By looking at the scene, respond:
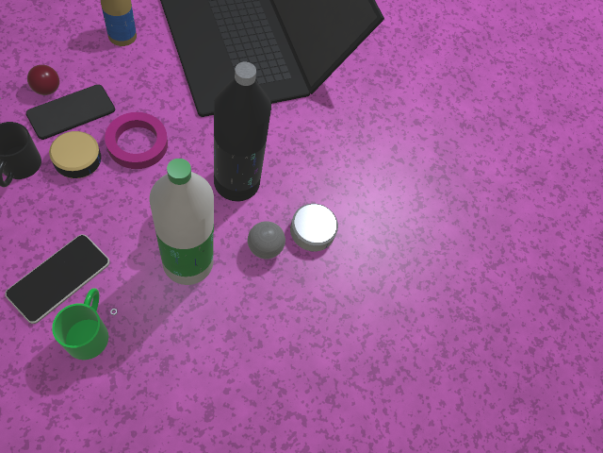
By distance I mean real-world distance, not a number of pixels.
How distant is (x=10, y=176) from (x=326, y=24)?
0.67m

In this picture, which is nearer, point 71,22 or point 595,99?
point 71,22

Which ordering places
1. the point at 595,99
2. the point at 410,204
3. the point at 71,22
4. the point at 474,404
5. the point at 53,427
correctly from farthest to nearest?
1. the point at 595,99
2. the point at 71,22
3. the point at 410,204
4. the point at 474,404
5. the point at 53,427

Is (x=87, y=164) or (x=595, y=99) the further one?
(x=595, y=99)

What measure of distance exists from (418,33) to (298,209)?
579mm

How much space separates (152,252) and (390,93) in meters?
0.61

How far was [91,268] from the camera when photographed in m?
0.95

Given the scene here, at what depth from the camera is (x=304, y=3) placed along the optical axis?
1.19m

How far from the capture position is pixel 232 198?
104.9 cm

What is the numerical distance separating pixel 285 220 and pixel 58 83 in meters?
0.51

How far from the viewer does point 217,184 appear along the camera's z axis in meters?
1.04

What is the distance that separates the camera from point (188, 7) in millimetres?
1235

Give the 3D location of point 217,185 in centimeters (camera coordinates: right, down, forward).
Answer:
(-15.6, -7.6, 104.2)

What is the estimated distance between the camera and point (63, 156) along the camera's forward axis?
100.8 centimetres

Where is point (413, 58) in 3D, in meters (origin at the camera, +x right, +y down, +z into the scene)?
(0.253, -0.382, 1.280)

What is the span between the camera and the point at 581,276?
3.586 ft

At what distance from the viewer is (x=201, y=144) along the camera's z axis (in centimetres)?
110.0
